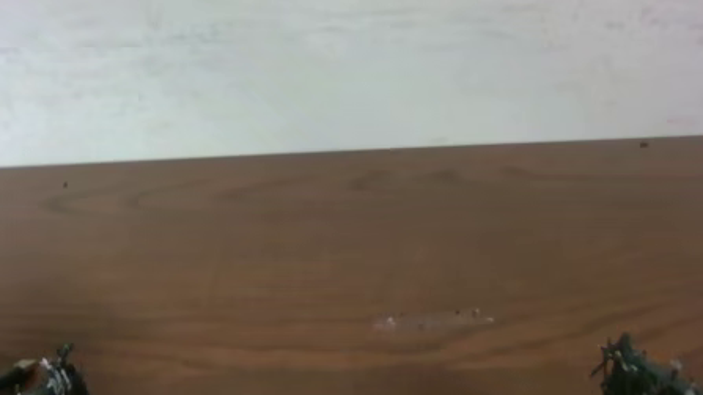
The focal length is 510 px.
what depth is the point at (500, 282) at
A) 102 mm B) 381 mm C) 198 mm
B) 381 mm

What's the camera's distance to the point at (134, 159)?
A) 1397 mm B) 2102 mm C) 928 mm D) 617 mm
D) 617 mm

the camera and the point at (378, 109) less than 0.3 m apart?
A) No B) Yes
A) No

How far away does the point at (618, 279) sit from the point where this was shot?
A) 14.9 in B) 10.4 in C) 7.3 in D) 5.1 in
A) 14.9 in

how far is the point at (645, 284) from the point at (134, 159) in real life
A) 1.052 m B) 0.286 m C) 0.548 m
C) 0.548 m

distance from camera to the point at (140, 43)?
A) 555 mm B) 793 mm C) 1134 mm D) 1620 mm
A) 555 mm

